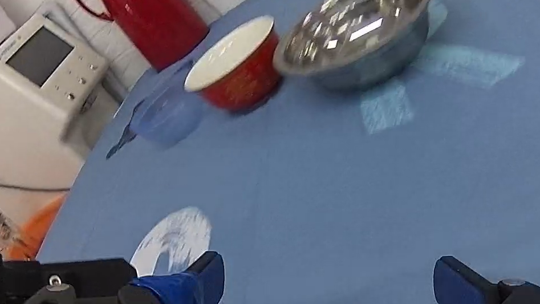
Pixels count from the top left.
[request] teleop here, will the red bowl at pixel (234,76) fit between the pads at 5 cm open? (Y/N)
[reply] N.
[request] In this image, which is closer: the blue plastic bowl at pixel (170,112) or the red bowl at pixel (234,76)?
[reply] The red bowl.
